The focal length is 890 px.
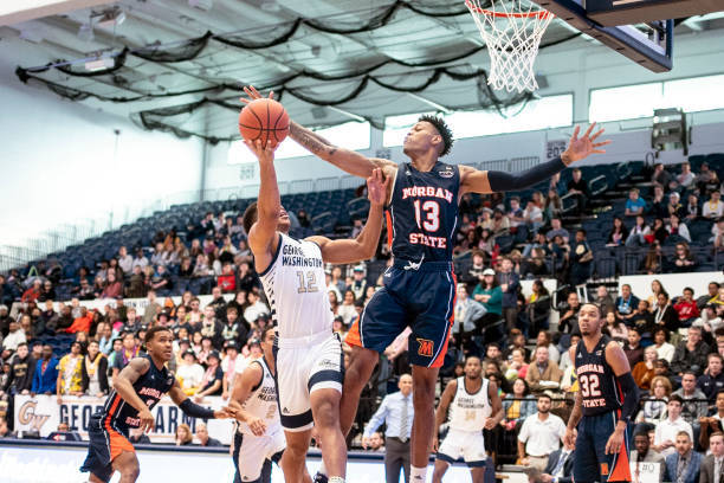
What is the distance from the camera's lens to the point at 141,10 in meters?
22.2

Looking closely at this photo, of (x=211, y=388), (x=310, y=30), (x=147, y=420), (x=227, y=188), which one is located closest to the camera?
(x=147, y=420)

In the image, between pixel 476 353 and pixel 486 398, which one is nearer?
pixel 486 398

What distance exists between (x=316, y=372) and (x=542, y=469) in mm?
6589

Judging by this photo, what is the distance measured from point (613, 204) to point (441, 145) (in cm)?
1552

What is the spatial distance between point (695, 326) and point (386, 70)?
40.7 feet

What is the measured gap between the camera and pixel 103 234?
95.1 feet

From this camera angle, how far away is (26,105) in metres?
27.5

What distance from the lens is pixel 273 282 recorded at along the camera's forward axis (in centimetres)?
579

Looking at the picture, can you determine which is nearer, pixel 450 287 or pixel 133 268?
pixel 450 287

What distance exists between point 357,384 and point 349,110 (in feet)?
63.6

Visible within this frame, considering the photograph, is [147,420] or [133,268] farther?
[133,268]

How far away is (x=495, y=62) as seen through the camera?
30.3 ft

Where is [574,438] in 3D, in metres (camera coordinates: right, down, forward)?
(2.07, 1.92, 8.69)

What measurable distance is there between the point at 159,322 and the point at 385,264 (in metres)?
4.76

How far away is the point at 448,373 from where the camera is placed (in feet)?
46.4

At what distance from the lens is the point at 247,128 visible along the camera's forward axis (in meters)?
5.34

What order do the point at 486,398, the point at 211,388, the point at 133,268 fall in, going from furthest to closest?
the point at 133,268 → the point at 211,388 → the point at 486,398

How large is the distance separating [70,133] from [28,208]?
296 cm

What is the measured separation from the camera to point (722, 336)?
1196 centimetres

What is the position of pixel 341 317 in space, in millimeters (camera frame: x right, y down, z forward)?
(-342, 1262, 14773)

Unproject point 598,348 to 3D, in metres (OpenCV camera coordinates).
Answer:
(2.12, 0.96, 8.02)

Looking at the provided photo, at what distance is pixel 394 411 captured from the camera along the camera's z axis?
10930mm
